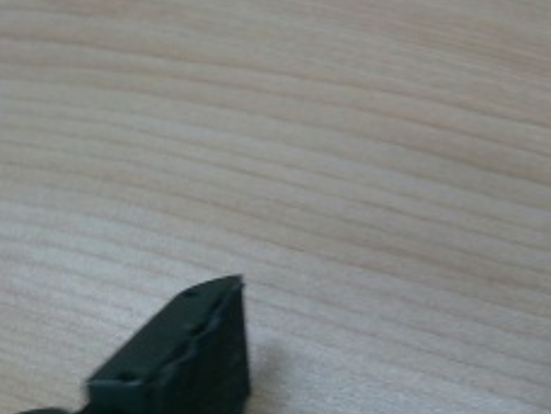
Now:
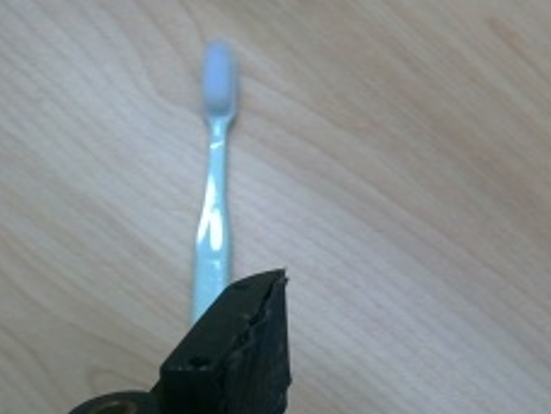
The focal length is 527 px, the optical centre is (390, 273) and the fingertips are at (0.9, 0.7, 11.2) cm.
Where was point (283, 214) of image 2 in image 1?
[18, 118]
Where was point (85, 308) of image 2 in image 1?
out of view
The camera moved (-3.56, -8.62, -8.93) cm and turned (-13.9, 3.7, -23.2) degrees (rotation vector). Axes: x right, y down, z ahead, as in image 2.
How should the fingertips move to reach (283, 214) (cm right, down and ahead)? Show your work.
Same point in image 1: (18, 118)
Lens distortion: small
Corrected for the turn = (18, 118) rotated by (13.9, -3.7, 23.2) degrees = (43, -223)
Shift in y = -223 - 214 = -437 px
Pixels from centre = -223 - 273 = -496 px
Depth = (focal length * move down - pixels from centre * move ahead) / shift = (527 * (-8.62) - (-496) * (-8.93)) / (-437) = (-4542.74 - 4429.28) / (-437) = -8972.02 / (-437) = 20.5 cm
Right of the camera = (x - centre x) * depth / focal length = (283 - 390) * 20.5 / 527 = -4.2 cm
Down from the camera = (y - centre y) * depth / focal length = (214 - 273) * 20.5 / 527 = -2.3 cm
From the fingertips = (right, down, depth) - fingertips = (-4.2, -2.3, 20.5) - (0.9, 0.7, 11.2) = (-5.1, -3.0, 9.3) cm
Would closing now pinch that exact spot? no
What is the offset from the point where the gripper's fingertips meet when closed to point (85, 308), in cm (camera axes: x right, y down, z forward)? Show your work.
Same point in image 1: out of view, so can't triangulate
Depth ≈ 18.0 cm
Right of the camera = (x - centre x) * depth / focal length = (85 - 390) * 18.0 / 527 = -10.4 cm
Down from the camera = (y - centre y) * depth / focal length = (308 - 273) * 18.0 / 527 = 1.2 cm
From the fingertips = (right, down, depth) - fingertips = (-10.4, 1.2, 18.0) - (0.9, 0.7, 11.2) = (-11.3, 0.5, 6.8) cm
Would closing now pinch that exact spot? no
